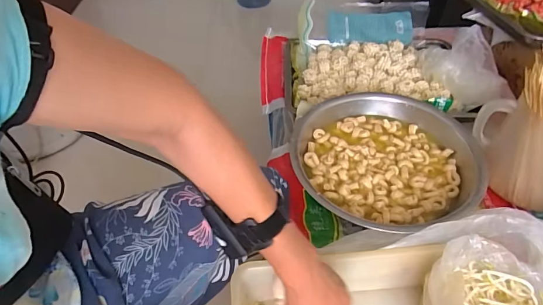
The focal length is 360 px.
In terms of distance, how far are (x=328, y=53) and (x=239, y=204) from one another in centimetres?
69.3

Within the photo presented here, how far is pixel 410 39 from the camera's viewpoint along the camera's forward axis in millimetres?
963

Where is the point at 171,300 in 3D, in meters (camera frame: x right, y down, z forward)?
(-0.139, 0.206, 0.497)

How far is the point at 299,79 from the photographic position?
34.21 inches

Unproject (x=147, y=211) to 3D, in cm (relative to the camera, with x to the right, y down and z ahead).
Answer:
(-16.3, 7.8, 46.8)

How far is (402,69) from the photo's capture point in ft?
2.77

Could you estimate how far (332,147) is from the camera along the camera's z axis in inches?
26.76

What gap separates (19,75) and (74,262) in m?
0.31

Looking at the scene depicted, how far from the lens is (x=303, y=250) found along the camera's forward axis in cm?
36.1

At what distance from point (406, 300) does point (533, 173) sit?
30.4 cm

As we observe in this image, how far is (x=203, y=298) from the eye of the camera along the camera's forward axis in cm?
53.9

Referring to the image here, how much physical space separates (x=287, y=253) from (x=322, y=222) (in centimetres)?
26.5

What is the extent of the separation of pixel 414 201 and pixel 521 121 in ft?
0.71

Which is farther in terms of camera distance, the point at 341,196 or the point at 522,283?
the point at 341,196

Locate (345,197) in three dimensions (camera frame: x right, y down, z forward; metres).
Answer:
(0.122, 0.075, 0.588)

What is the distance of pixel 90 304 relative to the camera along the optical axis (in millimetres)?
403

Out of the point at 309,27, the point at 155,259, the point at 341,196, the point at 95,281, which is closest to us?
the point at 95,281

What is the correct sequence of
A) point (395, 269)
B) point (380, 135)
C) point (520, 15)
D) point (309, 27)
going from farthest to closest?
point (309, 27) → point (520, 15) → point (380, 135) → point (395, 269)

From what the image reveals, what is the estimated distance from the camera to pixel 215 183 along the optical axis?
0.32 metres

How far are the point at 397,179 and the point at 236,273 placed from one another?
32.3 centimetres

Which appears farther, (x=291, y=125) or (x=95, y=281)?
(x=291, y=125)

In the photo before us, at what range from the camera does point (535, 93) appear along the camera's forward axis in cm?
53.7

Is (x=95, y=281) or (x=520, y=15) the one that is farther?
(x=520, y=15)
